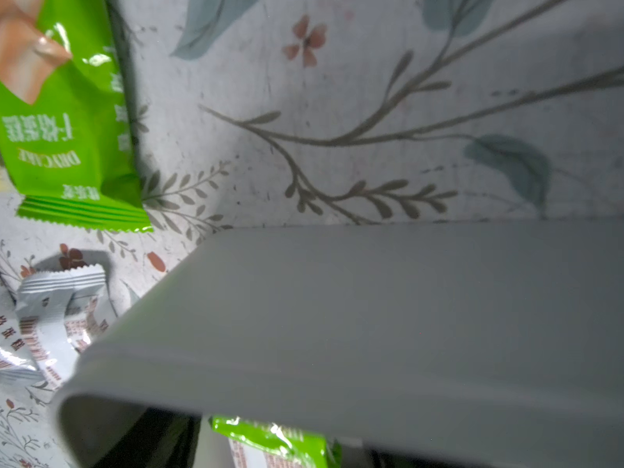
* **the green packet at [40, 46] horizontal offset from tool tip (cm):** left 6.8
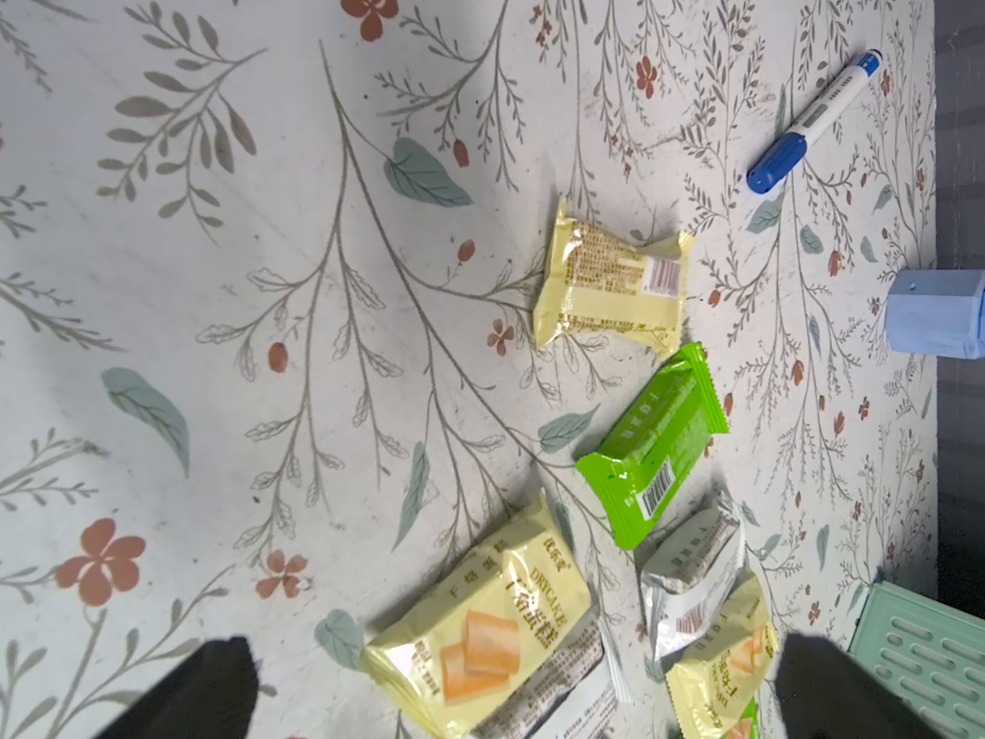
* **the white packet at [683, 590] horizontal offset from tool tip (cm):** right 8.1
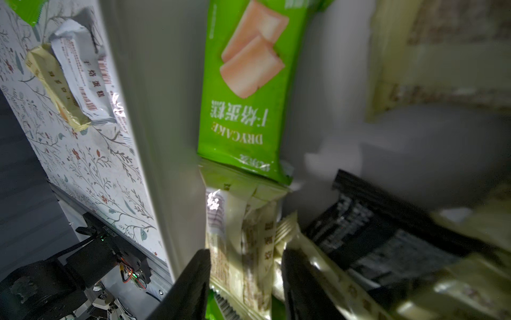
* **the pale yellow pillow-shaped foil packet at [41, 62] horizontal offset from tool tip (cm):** left 20.4
